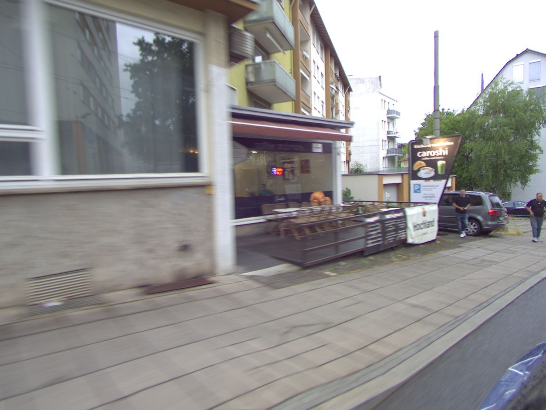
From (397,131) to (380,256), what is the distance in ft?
213

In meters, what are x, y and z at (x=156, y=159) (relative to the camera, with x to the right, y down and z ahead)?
(-1.91, -0.73, 5.42)

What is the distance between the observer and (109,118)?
487 cm

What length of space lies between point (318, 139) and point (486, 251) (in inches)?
215

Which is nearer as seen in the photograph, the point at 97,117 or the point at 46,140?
the point at 46,140

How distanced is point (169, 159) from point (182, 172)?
33cm

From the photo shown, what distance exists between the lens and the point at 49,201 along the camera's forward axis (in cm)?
399

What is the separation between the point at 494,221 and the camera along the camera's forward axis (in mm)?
13124

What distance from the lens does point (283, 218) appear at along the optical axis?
9465mm

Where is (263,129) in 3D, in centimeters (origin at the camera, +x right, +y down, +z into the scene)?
(-24, -178, 829)

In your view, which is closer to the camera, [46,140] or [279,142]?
[46,140]

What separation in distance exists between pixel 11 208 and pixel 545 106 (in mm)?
41707

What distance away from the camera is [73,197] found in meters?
4.17

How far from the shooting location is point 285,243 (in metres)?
8.68

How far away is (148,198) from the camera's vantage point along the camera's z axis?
4.86 metres

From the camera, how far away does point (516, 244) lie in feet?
37.7

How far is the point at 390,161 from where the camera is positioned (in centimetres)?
6605

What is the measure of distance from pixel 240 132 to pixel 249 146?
1874 mm

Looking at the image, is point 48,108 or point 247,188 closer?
point 48,108

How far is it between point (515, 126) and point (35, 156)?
4005 cm

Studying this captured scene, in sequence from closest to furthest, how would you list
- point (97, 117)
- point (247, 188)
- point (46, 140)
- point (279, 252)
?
1. point (46, 140)
2. point (97, 117)
3. point (279, 252)
4. point (247, 188)

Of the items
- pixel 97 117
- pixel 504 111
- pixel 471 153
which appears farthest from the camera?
pixel 471 153

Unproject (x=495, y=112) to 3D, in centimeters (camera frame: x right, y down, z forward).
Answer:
(2158, -867, 3472)
